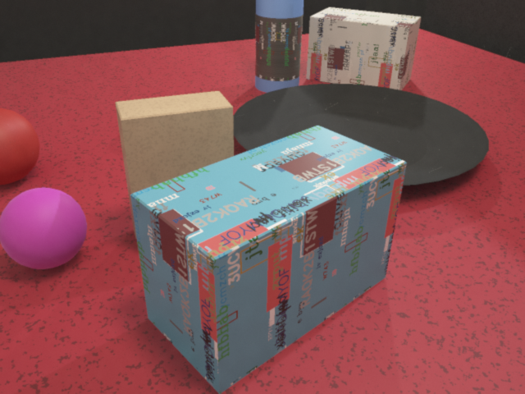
Which one is closer to the lens, the spot at 459,313 or the box at 362,48, in this image?
spot at 459,313
Which one is closer to the lens, the plate at 372,123 or the ball at 43,228, in this image?
ball
Which one is closer to the lens, the spot at 80,327 or the spot at 223,382, in this image?
spot at 223,382
Which one is closer to the lens, the spot at 475,124 or the spot at 186,232, in this image?
spot at 186,232
Which one is closer to the lens, the spot at 426,162 or the spot at 134,179, in this image?
spot at 134,179
